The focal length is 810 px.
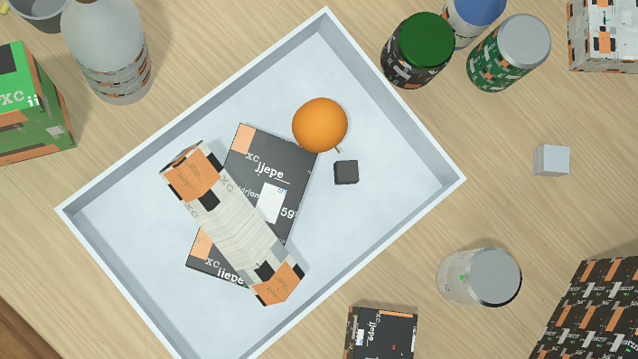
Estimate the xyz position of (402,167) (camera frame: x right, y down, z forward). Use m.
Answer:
(0.104, -0.015, 1.003)

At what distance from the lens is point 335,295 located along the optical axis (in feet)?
3.192

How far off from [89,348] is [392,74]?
0.478 meters

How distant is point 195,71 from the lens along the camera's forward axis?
987 mm

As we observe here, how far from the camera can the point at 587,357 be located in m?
0.853

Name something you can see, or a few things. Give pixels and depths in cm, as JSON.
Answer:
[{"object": "can", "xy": [479, 278], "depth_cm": 87.4}, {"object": "cube", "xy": [551, 160], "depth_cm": 99.7}, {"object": "jar", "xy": [417, 51], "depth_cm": 92.7}]

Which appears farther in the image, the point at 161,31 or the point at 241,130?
the point at 161,31

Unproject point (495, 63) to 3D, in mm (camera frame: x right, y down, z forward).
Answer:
(207, -136, 943)

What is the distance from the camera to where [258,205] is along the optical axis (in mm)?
906

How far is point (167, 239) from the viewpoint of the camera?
95.3 centimetres

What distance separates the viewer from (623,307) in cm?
84.5

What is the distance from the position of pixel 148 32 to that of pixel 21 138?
222mm

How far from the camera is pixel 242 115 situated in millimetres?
985

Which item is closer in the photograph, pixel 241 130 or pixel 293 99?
pixel 241 130

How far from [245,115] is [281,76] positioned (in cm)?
6.6

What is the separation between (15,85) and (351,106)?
411mm

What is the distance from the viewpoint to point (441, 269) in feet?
3.180
